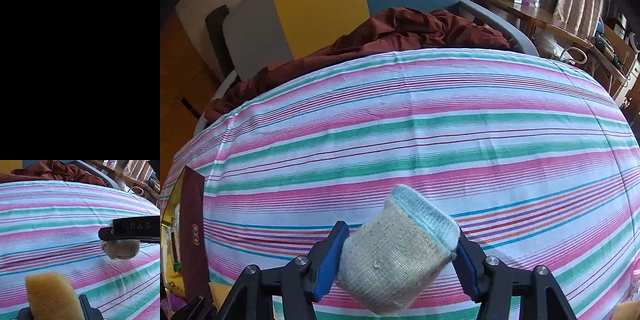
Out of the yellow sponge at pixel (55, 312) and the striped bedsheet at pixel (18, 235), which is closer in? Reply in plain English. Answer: Out of the yellow sponge at pixel (55, 312) and the striped bedsheet at pixel (18, 235), closest to the camera is the yellow sponge.
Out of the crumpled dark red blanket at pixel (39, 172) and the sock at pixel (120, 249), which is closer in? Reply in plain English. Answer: Out of the crumpled dark red blanket at pixel (39, 172) and the sock at pixel (120, 249), closest to the camera is the sock.
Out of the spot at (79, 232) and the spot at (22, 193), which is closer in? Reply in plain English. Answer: Out of the spot at (79, 232) and the spot at (22, 193), closest to the camera is the spot at (79, 232).
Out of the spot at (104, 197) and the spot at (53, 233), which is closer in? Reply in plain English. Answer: Out of the spot at (104, 197) and the spot at (53, 233), closest to the camera is the spot at (53, 233).
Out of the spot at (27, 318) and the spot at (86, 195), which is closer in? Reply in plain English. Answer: Out of the spot at (27, 318) and the spot at (86, 195), closest to the camera is the spot at (27, 318).
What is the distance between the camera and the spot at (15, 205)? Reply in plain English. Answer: In this image, the depth of the spot at (15, 205) is roughly 23.3 cm.
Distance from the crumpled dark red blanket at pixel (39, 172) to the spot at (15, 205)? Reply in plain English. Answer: From the spot at (15, 205) to the crumpled dark red blanket at pixel (39, 172) it is 28.9 cm.
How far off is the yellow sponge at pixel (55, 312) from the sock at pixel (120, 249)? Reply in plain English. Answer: Taking depth into account, the sock at pixel (120, 249) and the yellow sponge at pixel (55, 312) are 13.1 cm apart.
